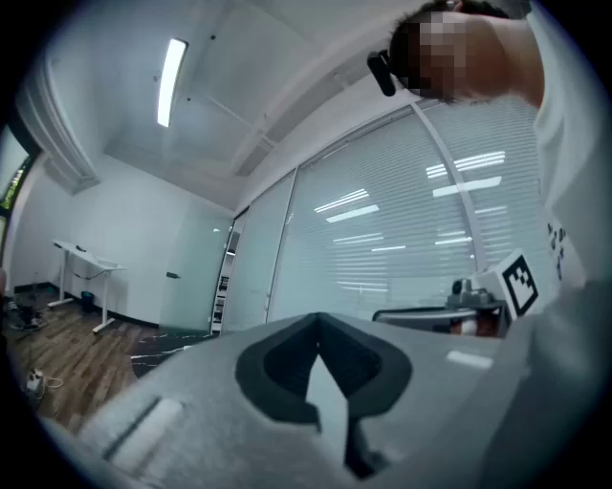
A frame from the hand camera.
In terms of distance to the camera, which is greater: the point at (273,240) or the point at (205,292)? Tell me briefly. -> I think the point at (205,292).
0.48 m: is the point at (400,179) farther than that from the camera? -> Yes
Guess how far the point at (197,197) is from the lens. Tell me briefly. -> It's roughly 2.10 m from the lens.
For the point at (195,210) and the point at (250,162), which is farther from the camera? Tell me briefly. -> The point at (250,162) is more distant.
what's the real distance the point at (206,228) to the point at (250,162)
Tell me briefly. -> Looks like 1.52 m.
What's the depth of the point at (206,228) in this frame? Tell me briefly. -> 2.20 m from the camera.
